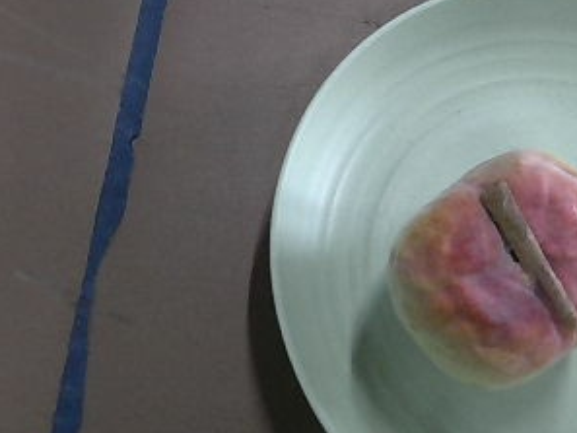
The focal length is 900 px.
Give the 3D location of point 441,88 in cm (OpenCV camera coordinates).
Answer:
(6.1, -5.1, 35.7)

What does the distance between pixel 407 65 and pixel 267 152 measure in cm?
6.5

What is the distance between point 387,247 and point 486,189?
68 millimetres

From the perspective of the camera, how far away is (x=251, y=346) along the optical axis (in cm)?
33.2

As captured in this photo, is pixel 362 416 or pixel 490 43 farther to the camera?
pixel 490 43

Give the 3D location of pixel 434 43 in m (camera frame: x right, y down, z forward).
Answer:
(0.058, -0.069, 0.354)

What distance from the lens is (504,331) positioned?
270 millimetres

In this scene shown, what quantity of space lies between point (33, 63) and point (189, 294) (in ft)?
0.374

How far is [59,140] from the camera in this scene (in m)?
0.352

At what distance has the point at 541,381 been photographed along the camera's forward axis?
12.96 inches

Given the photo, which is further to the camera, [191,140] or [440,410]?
[191,140]

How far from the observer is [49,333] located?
12.95 inches

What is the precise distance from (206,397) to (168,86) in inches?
4.91

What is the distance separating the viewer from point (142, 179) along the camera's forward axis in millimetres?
349

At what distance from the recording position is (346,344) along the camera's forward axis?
1.055 ft

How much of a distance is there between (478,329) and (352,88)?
0.371 feet

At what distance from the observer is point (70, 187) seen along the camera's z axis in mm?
346

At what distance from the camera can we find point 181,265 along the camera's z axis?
0.340m

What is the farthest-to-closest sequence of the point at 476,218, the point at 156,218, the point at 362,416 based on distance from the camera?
the point at 156,218, the point at 362,416, the point at 476,218

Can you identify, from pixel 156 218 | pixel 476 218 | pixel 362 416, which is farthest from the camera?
pixel 156 218

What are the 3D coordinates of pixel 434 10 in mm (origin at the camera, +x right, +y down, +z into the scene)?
(57, -81, 349)

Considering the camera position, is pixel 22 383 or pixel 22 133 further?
pixel 22 133

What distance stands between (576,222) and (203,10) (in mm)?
181
